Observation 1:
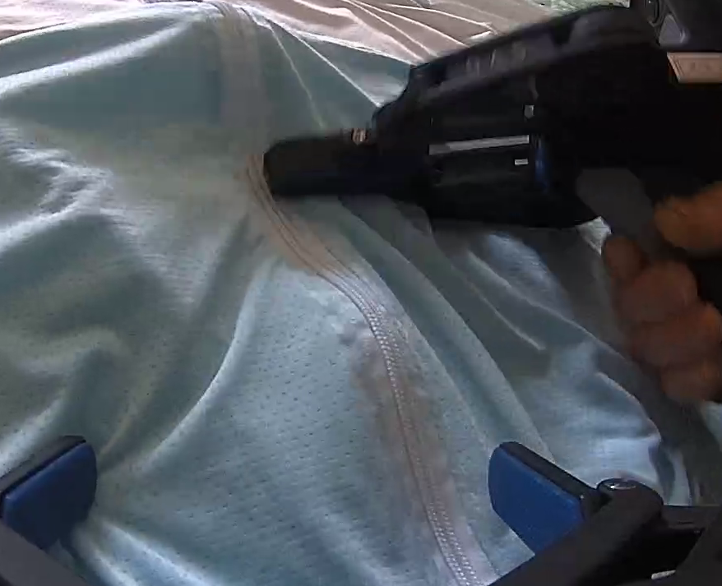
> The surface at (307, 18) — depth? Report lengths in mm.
Around 334 mm
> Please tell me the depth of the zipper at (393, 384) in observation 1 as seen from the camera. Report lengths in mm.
Around 183 mm
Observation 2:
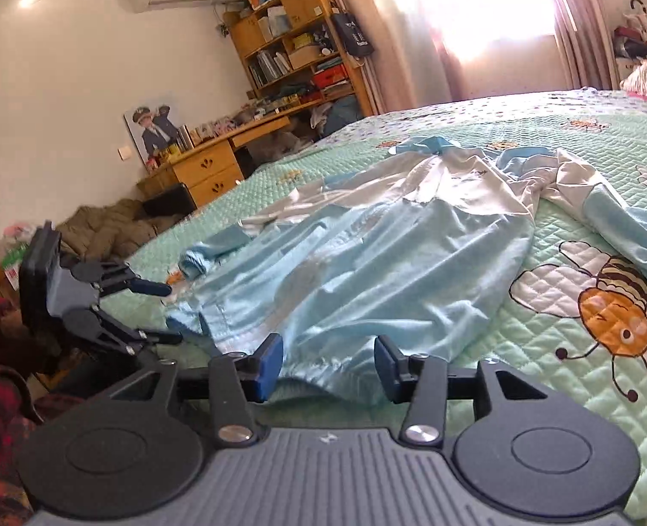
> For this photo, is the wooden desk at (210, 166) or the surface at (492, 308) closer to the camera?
The surface at (492, 308)
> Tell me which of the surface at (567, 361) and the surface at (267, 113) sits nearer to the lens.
The surface at (567, 361)
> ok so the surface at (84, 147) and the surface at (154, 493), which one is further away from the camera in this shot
The surface at (84, 147)
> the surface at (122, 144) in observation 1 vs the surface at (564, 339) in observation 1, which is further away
The surface at (564, 339) in observation 1
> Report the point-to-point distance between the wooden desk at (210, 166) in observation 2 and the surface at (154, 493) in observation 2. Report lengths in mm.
Around 1833 mm
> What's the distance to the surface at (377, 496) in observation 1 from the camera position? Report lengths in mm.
Around 160 mm
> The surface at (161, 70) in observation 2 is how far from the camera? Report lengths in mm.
Around 1843 mm
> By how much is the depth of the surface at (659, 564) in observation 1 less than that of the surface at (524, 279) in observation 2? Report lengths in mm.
142 mm
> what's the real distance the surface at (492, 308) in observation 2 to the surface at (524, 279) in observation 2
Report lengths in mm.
Around 48 mm
